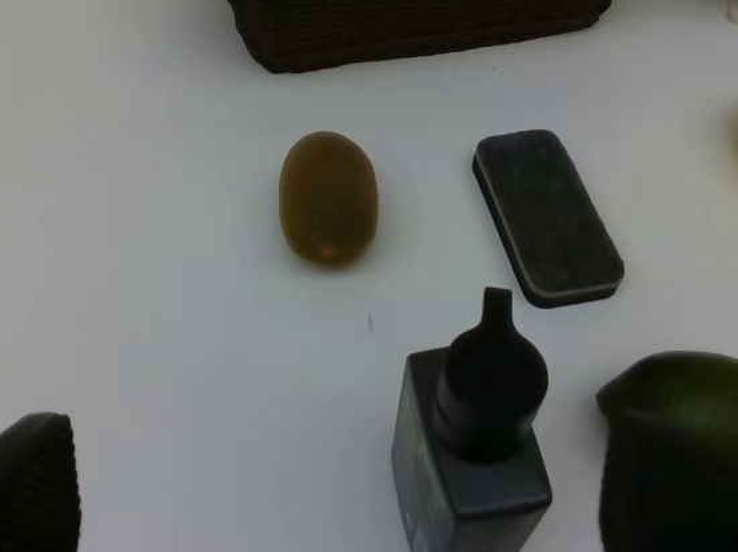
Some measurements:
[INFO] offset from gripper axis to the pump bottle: 50 millimetres to the right, 90 millimetres down.
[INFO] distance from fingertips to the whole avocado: 275 millimetres.
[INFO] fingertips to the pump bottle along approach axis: 117 millimetres.
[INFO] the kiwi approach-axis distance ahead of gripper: 299 millimetres.
